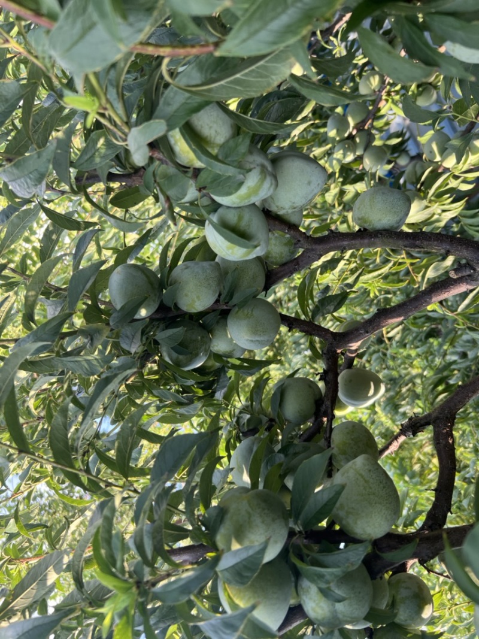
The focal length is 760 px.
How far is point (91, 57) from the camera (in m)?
0.348
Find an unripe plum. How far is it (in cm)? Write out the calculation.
Position in the image: (365, 499)
Opposite edges: (360, 455), (371, 541)
Span in pixels = √((371 − 360)² + (541 − 455)²) = 87 px
Real span ≈ 6.0 cm
Distance from the camera = focal length × real span ÷ span in pixels = 760 × 6.0 ÷ 87 = 52.4 cm
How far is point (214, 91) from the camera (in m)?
0.416
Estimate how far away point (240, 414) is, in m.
0.734
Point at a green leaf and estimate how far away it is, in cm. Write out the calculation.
Position in the image: (235, 75)
Opposite edges: (173, 84), (292, 66)
Span in pixels = √((292 − 173)² + (84 − 66)²) = 120 px
Real span ≈ 6.5 cm
Distance from the camera = focal length × real span ÷ span in pixels = 760 × 6.5 ÷ 120 = 41.2 cm
